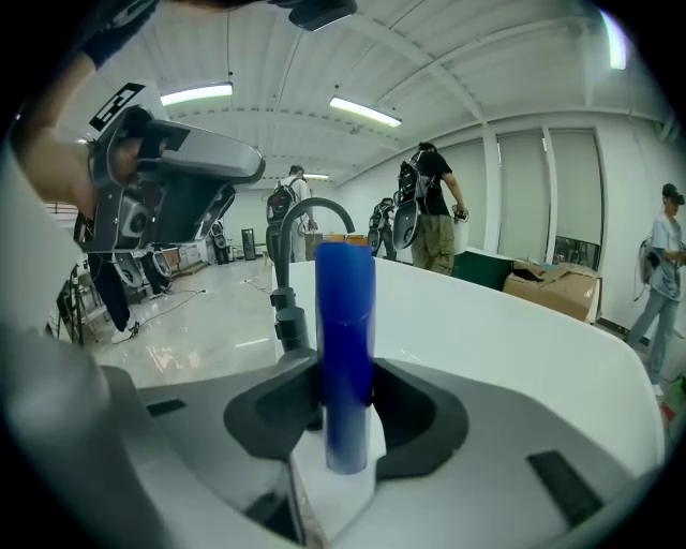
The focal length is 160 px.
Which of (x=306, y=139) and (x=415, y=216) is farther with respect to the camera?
(x=306, y=139)

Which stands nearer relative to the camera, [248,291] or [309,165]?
[248,291]

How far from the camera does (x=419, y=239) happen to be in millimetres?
1453

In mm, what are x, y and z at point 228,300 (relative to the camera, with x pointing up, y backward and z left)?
(-301, -1964, 1604)

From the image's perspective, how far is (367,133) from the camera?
8.726 ft

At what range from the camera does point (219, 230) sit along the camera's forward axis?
4330mm

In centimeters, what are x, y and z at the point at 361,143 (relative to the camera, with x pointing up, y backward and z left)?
(328.2, -322.1, -42.0)

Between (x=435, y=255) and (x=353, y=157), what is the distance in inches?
166.84

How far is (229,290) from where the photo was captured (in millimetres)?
2361

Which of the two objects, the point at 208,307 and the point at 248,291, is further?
the point at 248,291

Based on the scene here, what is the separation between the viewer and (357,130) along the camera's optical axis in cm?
231.3

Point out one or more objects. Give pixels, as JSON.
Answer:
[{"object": "blue bottle", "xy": [345, 322]}, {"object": "bathtub", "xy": [515, 322]}]

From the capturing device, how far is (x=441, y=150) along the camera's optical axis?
2610 millimetres

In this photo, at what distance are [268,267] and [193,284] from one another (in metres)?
1.77

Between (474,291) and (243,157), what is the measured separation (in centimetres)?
76.7

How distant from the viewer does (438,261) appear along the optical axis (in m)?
1.40

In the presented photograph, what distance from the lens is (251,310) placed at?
1733 millimetres

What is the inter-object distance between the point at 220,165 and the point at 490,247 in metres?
3.40
